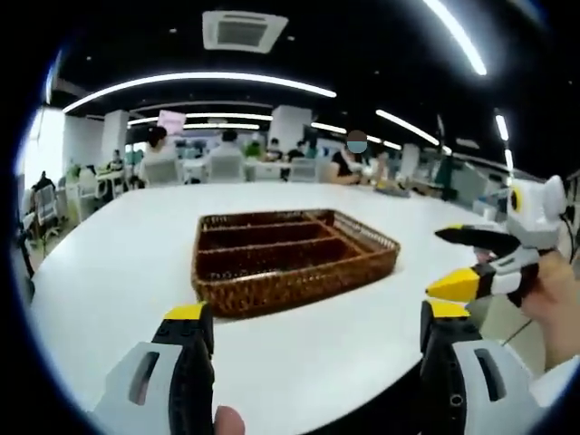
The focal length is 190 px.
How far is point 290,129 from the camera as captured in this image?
3.774 metres

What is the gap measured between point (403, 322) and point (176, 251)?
412 mm

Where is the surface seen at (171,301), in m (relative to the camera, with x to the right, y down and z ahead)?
(-0.188, 0.106, 0.196)

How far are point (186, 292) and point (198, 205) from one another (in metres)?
0.482

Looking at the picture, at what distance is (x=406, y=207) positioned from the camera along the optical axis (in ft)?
3.049

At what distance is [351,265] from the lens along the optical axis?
10.66 inches

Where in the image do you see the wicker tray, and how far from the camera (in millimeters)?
[290, 258], 318 millimeters

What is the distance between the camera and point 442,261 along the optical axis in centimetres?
38.7

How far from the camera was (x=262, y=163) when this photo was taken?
99.87 inches

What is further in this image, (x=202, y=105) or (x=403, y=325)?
(x=202, y=105)

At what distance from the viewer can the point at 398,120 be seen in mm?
3371

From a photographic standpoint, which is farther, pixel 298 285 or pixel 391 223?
pixel 391 223

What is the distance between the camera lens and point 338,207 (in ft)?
2.447

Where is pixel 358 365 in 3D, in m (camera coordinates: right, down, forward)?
(0.051, 0.148, 0.155)

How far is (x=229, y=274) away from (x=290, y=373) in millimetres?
179

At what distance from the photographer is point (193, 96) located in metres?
3.131

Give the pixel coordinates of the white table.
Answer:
(118,263)

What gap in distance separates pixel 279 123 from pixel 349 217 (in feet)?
12.828

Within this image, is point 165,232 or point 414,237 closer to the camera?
point 165,232
